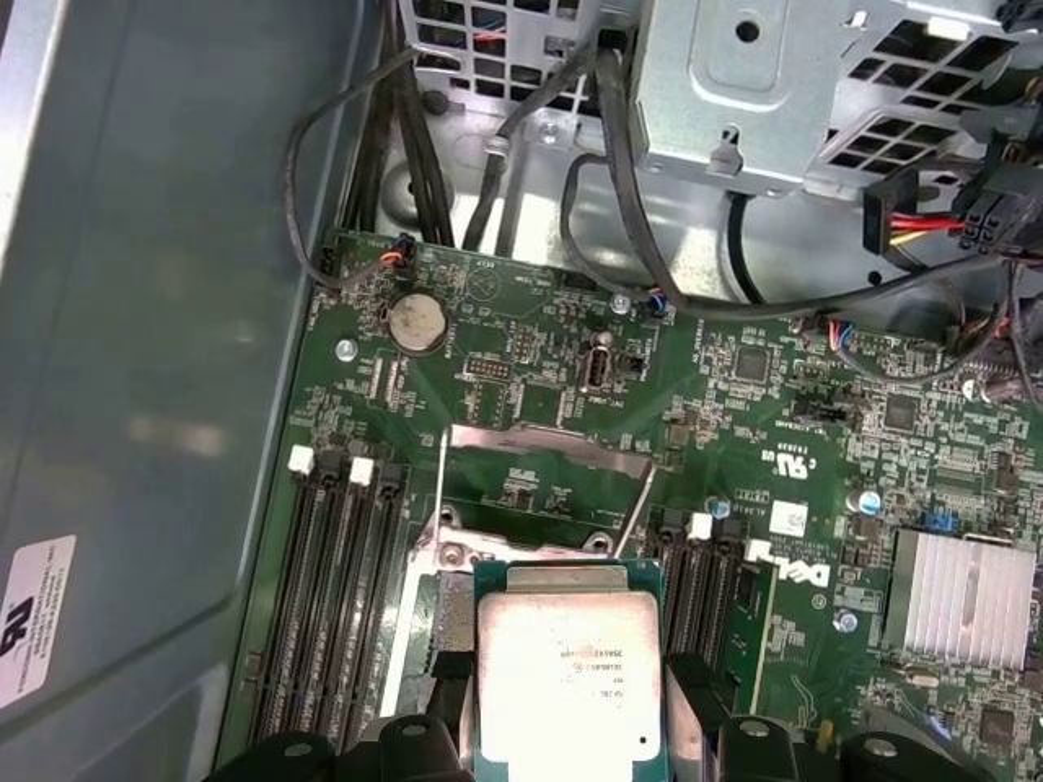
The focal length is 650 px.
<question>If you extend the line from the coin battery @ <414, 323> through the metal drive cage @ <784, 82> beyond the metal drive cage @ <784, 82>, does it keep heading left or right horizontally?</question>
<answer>Right</answer>
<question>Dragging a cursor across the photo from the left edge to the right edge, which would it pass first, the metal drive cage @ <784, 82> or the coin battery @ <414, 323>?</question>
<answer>The coin battery</answer>
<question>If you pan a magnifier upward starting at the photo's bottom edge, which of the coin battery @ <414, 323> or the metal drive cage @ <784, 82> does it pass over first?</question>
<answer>The coin battery</answer>
